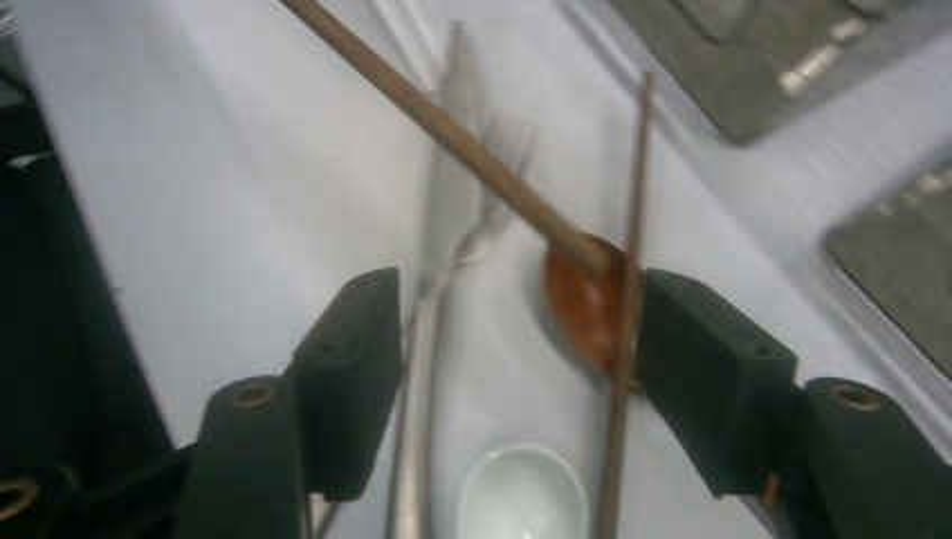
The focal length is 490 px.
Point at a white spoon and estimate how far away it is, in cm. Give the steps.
Position in the image: (522, 495)
Endpoints: (461, 490), (584, 490)
Span in the image = 584 - 461 = 123 px
Physical span ≈ 4.0 cm
Depth = focal length · physical span / span in the image = 490 · 4.0 / 123 = 15.9 cm
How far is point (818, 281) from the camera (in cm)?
20.3
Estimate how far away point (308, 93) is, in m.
0.23
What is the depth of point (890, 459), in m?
0.06
